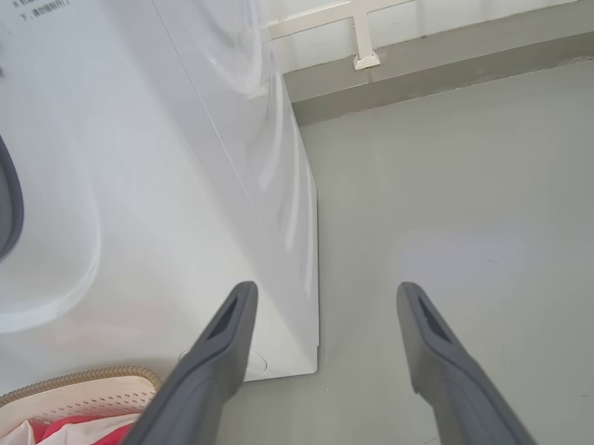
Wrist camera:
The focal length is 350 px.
Along the viewing direction, how far away is the spot at x=146, y=1?
A. 20 cm
B. 5 cm
C. 11 cm
D. 39 cm
Answer:
A
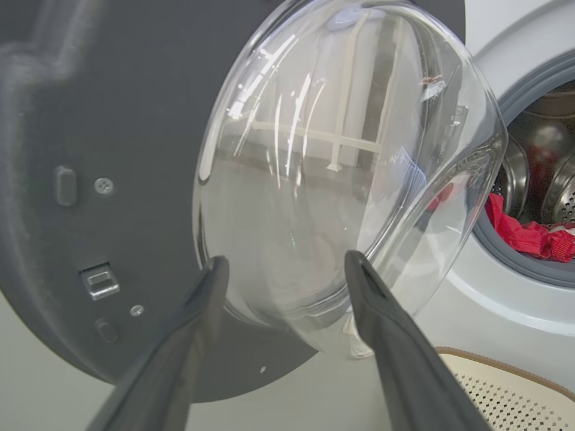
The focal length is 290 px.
Along the viewing direction, how far away is the spot at x=495, y=60?
A. 61 cm
B. 34 cm
Answer:
B
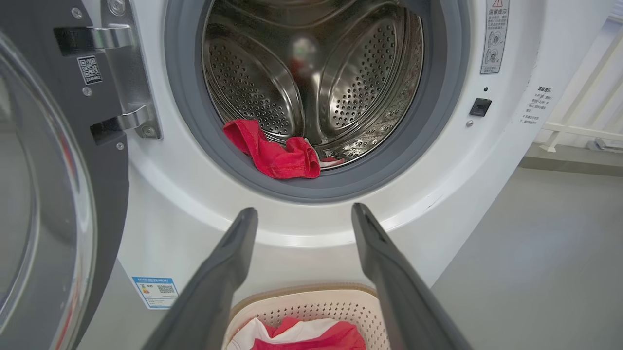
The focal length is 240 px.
Along the viewing direction, how far away is the spot at x=68, y=102?
A. 16 cm
B. 10 cm
Answer:
A
